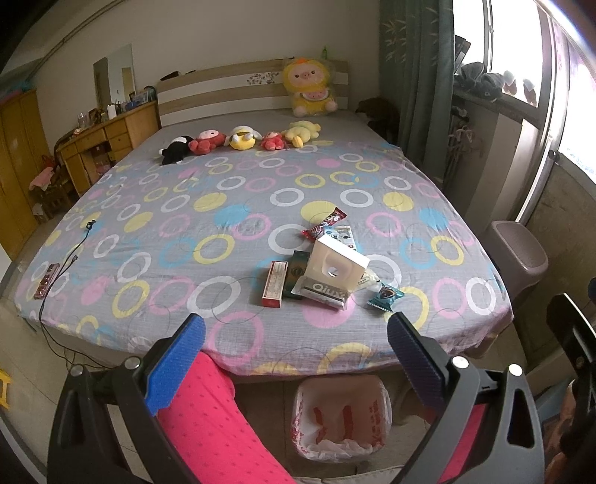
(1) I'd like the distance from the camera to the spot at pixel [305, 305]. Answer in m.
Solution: Around 0.422 metres.
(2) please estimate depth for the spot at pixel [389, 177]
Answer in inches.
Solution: Around 31.3 inches.
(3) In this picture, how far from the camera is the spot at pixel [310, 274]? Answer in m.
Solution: Around 0.437 metres.
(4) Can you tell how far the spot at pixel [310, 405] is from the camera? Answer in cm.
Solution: Around 59.1 centimetres.
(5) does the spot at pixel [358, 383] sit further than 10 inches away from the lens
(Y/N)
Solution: Y.
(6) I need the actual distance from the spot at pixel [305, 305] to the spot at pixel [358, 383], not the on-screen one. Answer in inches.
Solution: Around 12.8 inches.
